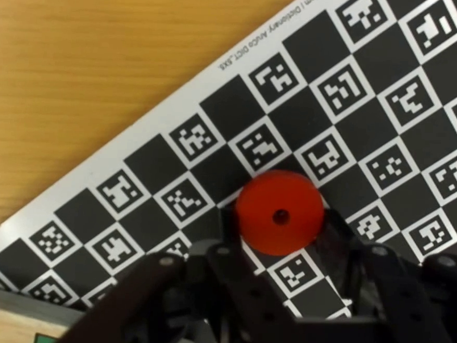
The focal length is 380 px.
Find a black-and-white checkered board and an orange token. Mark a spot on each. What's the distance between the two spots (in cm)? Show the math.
Black-and-white checkered board: pixel (387, 107), depth ≈ 15.6 cm
Orange token: pixel (278, 203), depth ≈ 15.3 cm
Difference in the image plane ≈ 5.9 cm
Depth difference = 15.6 − 15.3 = 0.3 cm
Distance = √(difference in the image plane² + depth difference²) = √(5.9² + 0.3²) = 5.9 cm
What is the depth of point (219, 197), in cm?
16.7
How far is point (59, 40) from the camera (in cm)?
14.9
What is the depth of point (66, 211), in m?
0.17
